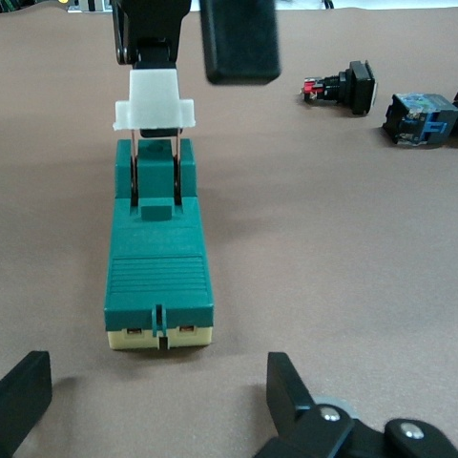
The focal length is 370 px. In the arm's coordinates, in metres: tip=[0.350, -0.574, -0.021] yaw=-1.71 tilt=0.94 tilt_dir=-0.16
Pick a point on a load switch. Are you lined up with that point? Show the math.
Load switch: pixel (159, 267)
Where the gripper would land, going straight down: (159, 372)
Gap right in the image ≈ 0.001 m
Gap up in the image ≈ 0.024 m
Image right, in the arm's axes = (cos(yaw), sin(yaw)) = (cos(-1.71), sin(-1.71)) = (-0.139, -0.990)
Image up, in the arm's axes = (-sin(yaw), cos(yaw)) = (0.990, -0.139)
Move = gap right × image right + gap up × image up = 0.001 × (-0.139, -0.990) + 0.024 × (0.990, -0.139) = (0.024, -0.004) m
Target = tip + move = (0.350, -0.574) + (0.024, -0.004) = (0.374, -0.578) m
Length of the move = √(0.024² + (-0.004)²) = 0.024 m
Lined up (within 0.02 m)? 0.024 ≥ 0.02, so no
